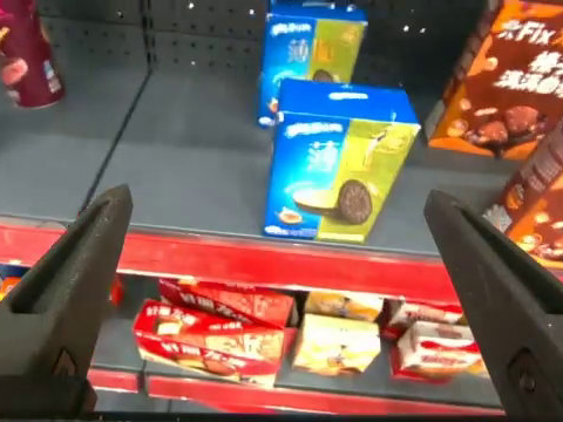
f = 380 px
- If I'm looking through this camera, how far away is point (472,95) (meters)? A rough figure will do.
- Roughly 0.43 meters.
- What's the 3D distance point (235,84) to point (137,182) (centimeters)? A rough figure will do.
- ~22 centimeters
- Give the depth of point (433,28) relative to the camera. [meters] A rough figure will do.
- About 0.49 meters.
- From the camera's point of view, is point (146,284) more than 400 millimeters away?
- yes
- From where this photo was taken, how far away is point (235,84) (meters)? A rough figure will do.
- It's roughly 0.52 meters from the lens.
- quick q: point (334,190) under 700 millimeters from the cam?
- yes
